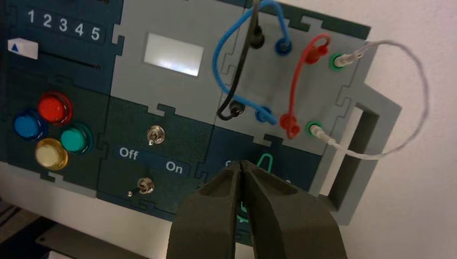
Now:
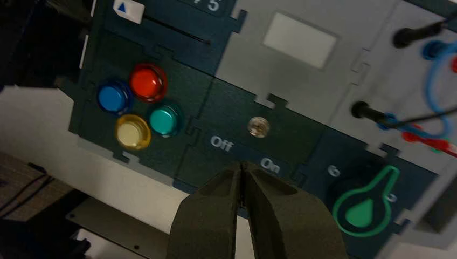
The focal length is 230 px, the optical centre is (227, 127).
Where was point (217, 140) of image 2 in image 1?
[124, 151]
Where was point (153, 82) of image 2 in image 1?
[59, 107]
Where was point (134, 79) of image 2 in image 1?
[42, 107]
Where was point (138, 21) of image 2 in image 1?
[35, 57]
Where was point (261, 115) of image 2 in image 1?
[156, 124]
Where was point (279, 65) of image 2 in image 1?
[160, 78]
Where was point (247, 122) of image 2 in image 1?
[145, 131]
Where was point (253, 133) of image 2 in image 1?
[152, 140]
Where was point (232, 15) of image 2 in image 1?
[113, 41]
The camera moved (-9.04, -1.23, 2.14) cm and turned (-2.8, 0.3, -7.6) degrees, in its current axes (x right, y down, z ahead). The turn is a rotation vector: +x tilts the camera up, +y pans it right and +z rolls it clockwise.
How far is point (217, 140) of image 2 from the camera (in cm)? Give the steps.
In image 1: (124, 151)
Lens distortion: small
Without the rotation = (124, 151) rotated by (2.8, -0.3, 7.6) degrees = (121, 126)
Shift in x = 121 - 217 = -96 px
Pixels from centre = 121 - 227 = -106 px
Depth = (focal length × move right - pixels from centre × move ahead) / shift = (230 × (-9.04) - (-106) × 2.14) / (-96) = (-2079.2 - (-226.84)) / (-96) = -1852.36 / (-96) = 19.3 cm
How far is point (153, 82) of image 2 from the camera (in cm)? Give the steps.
In image 1: (59, 107)
Lens distortion: small
Without the rotation = (59, 107) rotated by (2.8, -0.3, 7.6) degrees = (61, 73)
Shift in x = 61 - 153 = -92 px
Pixels from centre = 61 - 227 = -166 px
Depth = (focal length × move right - pixels from centre × move ahead) / shift = (230 × (-9.04) - (-166) × 2.14) / (-92) = (-2079.2 - (-355.24)) / (-92) = -1723.96 / (-92) = 18.7 cm
